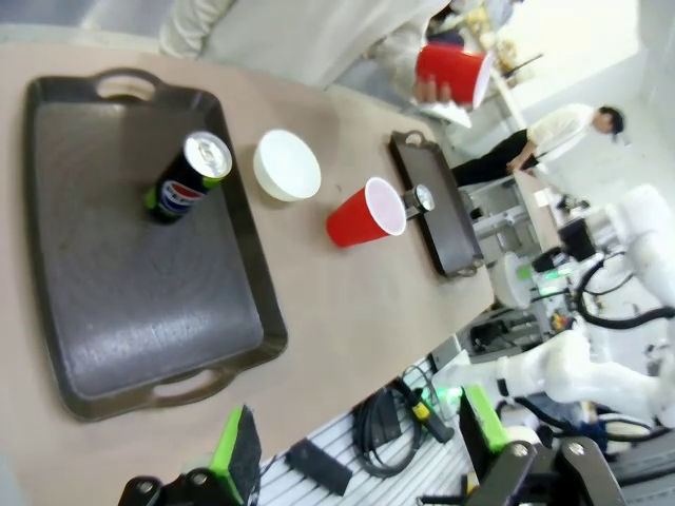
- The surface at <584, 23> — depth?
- about 2.780 m
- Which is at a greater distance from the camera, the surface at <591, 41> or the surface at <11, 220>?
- the surface at <591, 41>
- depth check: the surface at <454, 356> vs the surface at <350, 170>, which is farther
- the surface at <454, 356>
